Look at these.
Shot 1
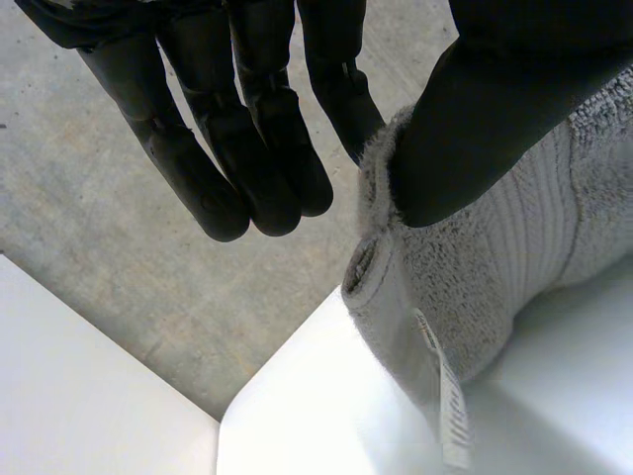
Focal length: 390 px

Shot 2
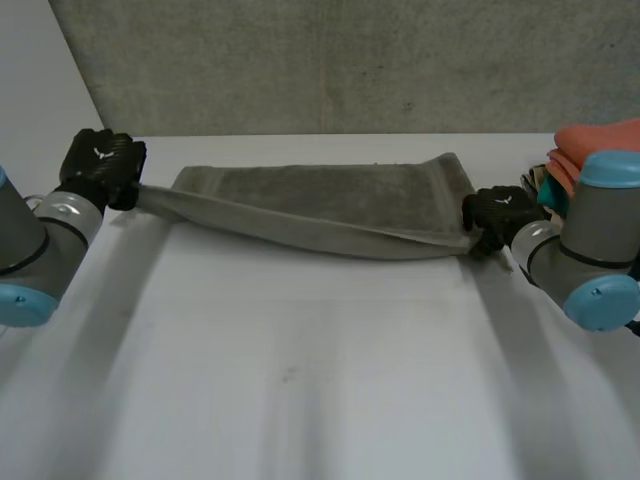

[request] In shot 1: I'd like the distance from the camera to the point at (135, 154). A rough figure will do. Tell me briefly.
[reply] Maybe 21 inches.
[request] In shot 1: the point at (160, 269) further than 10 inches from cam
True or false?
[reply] True.
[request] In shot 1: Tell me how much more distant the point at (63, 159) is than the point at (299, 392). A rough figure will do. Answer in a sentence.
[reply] The gap is 3 inches.
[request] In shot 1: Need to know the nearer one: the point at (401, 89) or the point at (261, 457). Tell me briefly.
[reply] The point at (261, 457), by the look of it.
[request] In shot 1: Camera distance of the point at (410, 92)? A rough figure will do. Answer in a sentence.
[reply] I'd say 23 inches.
